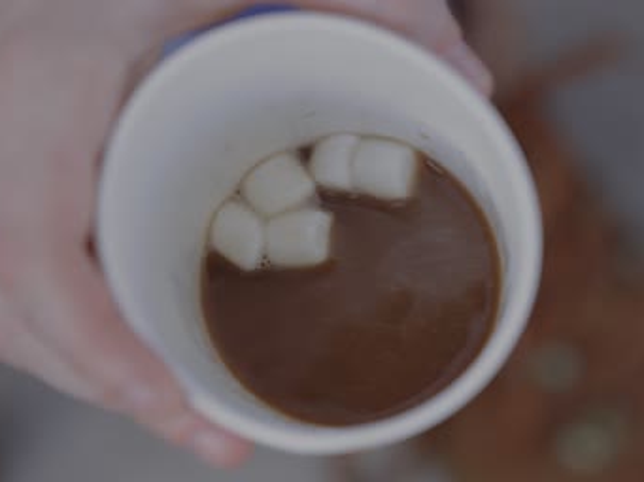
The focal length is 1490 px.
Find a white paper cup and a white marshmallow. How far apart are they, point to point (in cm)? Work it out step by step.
White paper cup: at (255, 123), depth ≈ 30.2 cm
White marshmallow: at (278, 186), depth ≈ 30.7 cm
Offset in the image plane ≈ 1.3 cm
Depth offset = 30.7 - 30.2 = 0.5 cm
Distance = sqrt(offset in the image plane^2 + depth offset^2) = sqrt(1.3^2 + 0.5^2) = 1.4 cm
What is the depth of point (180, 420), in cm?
28.8
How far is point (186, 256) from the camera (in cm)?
29.9
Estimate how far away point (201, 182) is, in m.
0.300
